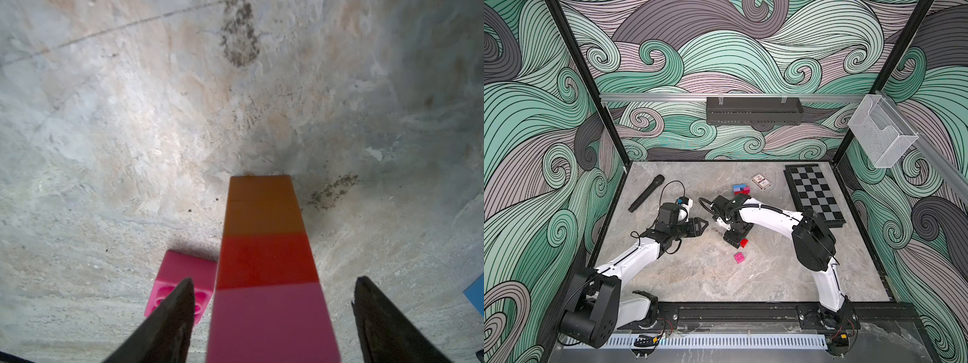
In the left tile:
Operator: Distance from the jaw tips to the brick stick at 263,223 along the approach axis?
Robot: Ignoring sideways offset, the brick stick at 263,223 is ahead of the fingertips along the tool axis by 0.7 centimeters.
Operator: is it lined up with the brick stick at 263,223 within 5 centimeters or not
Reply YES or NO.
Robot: YES
